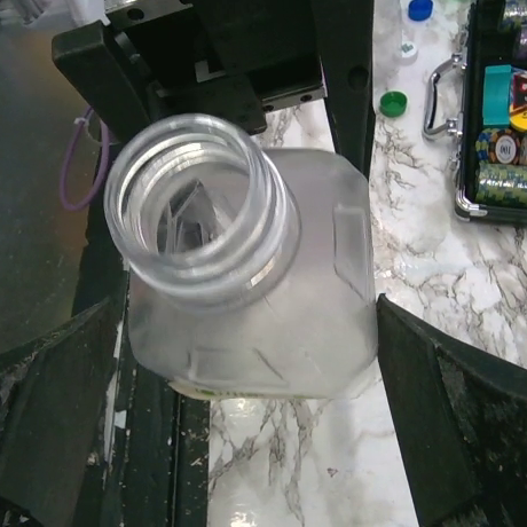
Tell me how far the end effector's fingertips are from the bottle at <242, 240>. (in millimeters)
53 mm.
